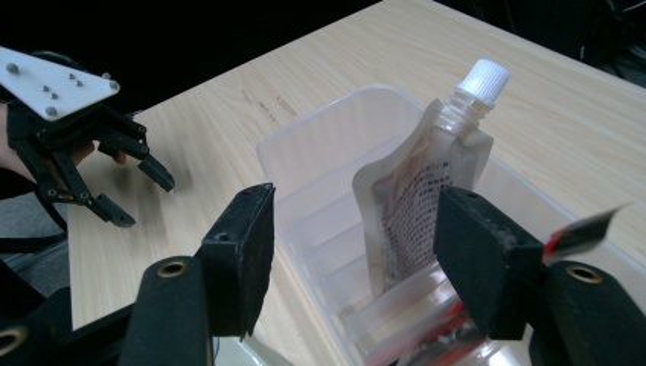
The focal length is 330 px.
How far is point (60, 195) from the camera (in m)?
0.285
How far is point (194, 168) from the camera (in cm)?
38.8
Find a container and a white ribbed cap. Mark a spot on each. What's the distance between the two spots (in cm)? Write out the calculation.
Container: pixel (313, 154), depth ≈ 28.8 cm
White ribbed cap: pixel (485, 80), depth ≈ 15.0 cm
Gap in the image plane ≈ 8.5 cm
Depth gap = 28.8 − 15.0 = 13.8 cm
Distance = √(gap in the image plane² + depth gap²) = √(8.5² + 13.8²) = 16.2 cm
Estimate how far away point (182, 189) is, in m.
0.370
